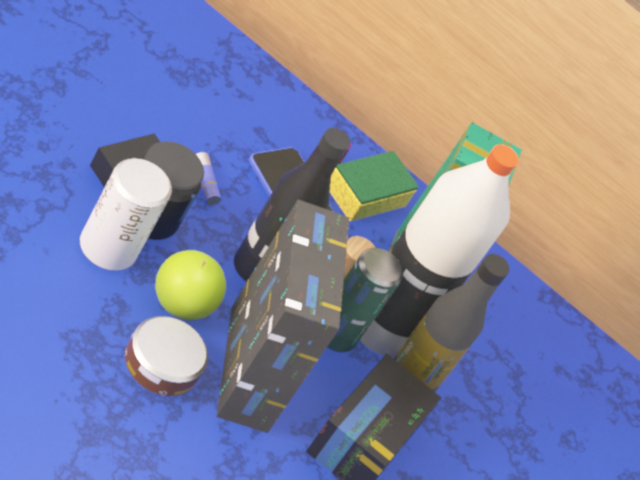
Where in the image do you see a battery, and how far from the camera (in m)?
(209,181), 2.486 m

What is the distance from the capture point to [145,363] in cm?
226.4

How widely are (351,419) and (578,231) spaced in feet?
2.15

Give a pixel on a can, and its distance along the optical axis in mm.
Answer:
(166,356), 2279 mm

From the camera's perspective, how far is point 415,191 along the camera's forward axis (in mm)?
2592

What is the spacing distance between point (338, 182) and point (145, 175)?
329mm

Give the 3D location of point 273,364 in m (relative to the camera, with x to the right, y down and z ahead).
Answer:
(-0.048, 0.128, 2.227)

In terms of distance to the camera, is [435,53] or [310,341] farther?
[435,53]

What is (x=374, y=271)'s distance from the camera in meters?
2.34

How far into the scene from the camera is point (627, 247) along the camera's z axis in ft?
9.19

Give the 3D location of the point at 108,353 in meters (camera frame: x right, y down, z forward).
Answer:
(-0.225, 0.121, 2.296)

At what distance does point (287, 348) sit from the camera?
2.21m

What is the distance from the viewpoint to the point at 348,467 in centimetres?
229.7

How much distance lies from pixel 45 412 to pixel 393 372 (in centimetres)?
38.8

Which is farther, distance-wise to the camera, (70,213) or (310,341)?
(70,213)

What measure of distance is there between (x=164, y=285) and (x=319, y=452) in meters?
0.24

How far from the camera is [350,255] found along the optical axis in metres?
2.40

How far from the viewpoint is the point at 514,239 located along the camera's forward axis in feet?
9.50
